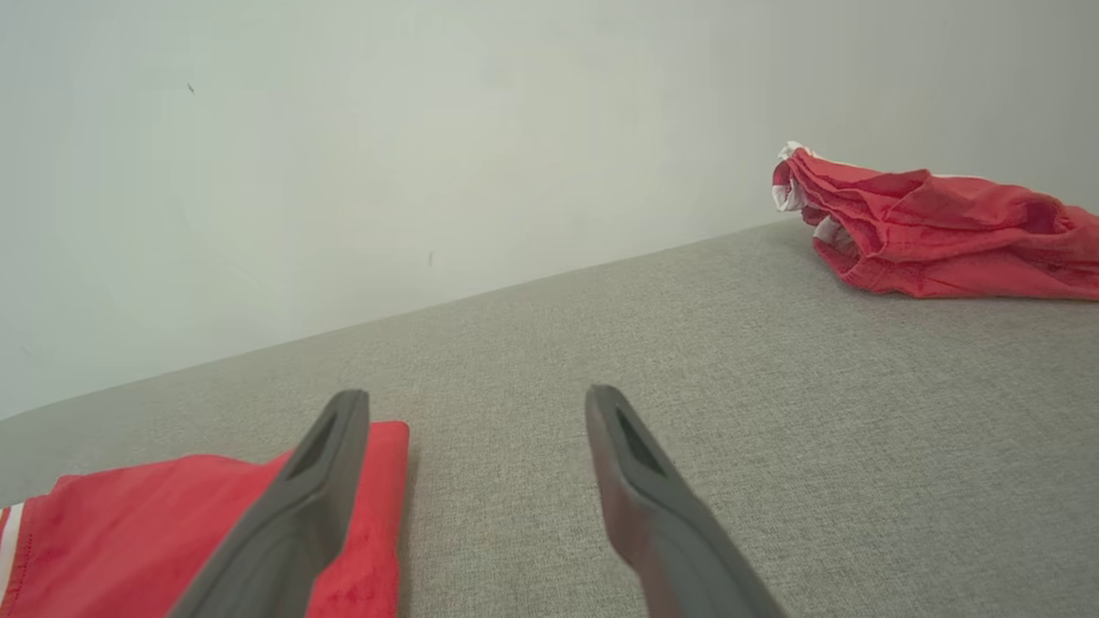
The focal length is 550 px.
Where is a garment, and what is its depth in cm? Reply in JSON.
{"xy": [922, 235], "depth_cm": 28.3}
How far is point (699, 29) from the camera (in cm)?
53.3
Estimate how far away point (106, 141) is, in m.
0.604
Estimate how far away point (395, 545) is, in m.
0.219
